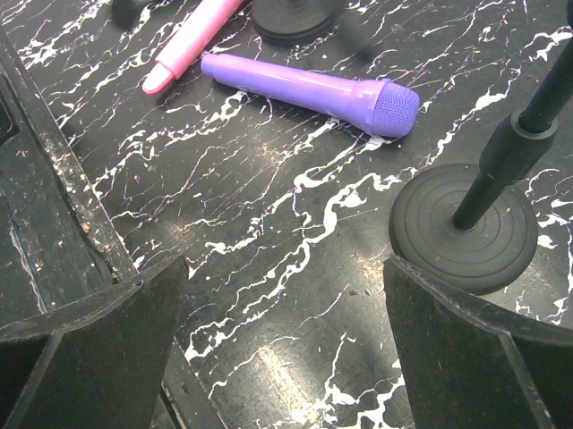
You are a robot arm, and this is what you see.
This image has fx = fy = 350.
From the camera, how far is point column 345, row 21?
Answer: 39.0 cm.
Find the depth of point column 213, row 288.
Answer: 31.7 cm.
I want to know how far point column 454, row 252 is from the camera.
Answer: 26.8 cm.
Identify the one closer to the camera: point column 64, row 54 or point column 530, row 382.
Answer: Point column 530, row 382.
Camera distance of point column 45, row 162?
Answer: 42.3 cm.
